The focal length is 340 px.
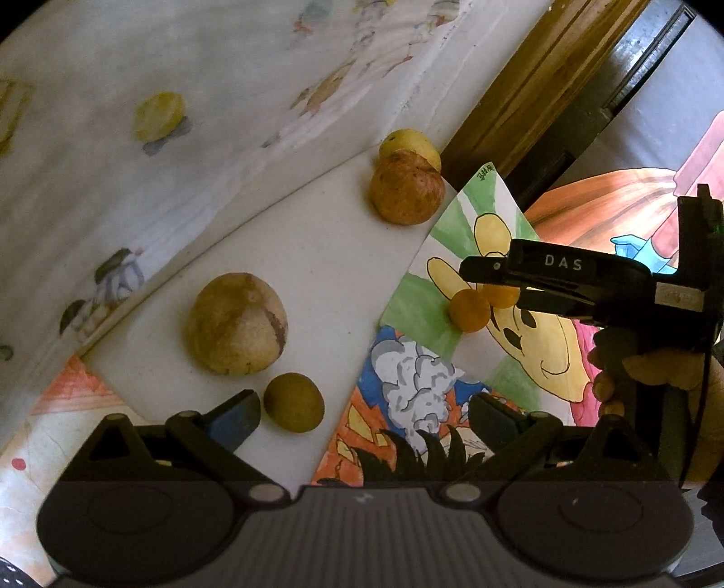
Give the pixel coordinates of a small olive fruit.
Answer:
(294, 401)

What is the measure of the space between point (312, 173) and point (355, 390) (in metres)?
0.17

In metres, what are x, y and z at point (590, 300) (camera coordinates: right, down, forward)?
(0.134, -0.009, 0.168)

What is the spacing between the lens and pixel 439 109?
0.31m

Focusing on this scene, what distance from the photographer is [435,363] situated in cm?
21.4

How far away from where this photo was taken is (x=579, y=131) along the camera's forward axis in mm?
409

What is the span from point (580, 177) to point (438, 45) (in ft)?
1.19

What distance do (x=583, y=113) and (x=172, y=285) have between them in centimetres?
59.9

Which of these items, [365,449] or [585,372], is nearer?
[365,449]

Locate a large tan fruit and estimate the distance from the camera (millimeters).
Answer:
(236,322), 134 millimeters

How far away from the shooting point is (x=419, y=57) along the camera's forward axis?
0.24 meters

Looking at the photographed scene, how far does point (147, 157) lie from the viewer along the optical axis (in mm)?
71

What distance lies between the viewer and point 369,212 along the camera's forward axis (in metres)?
0.28

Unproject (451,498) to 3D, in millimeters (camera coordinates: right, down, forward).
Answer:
(17, 36, 58)

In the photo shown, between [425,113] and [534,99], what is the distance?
0.12m

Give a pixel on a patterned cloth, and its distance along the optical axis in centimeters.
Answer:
[136, 113], 5.7 centimeters

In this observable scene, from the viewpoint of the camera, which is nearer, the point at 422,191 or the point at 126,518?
the point at 126,518

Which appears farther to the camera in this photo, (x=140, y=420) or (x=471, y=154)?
(x=471, y=154)

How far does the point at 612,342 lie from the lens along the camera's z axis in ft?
0.56

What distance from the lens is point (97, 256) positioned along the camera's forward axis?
0.07 m
